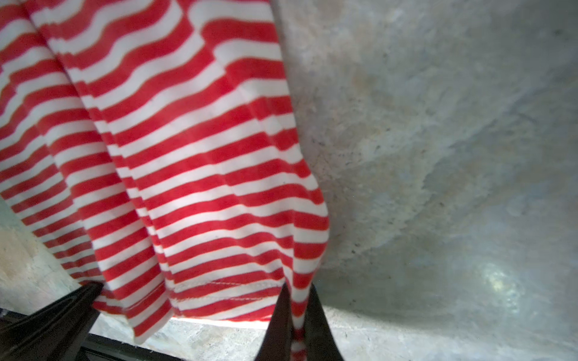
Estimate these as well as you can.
Based on this photo, what's the distance between the spot at column 348, row 74 and the spot at column 140, row 246? Report lengths in centimeters. Reply in plain English.
My estimate is 11.5 centimetres.

How far back from the lens is the spot at column 58, row 286? Report lengths in centimeters. Reply in plain English.
18.5 centimetres from the camera.

Need depth of the spot at column 140, row 246 from the camera. Report lengths in centimeters. Reply in plain English.
Depth: 9.8 centimetres.

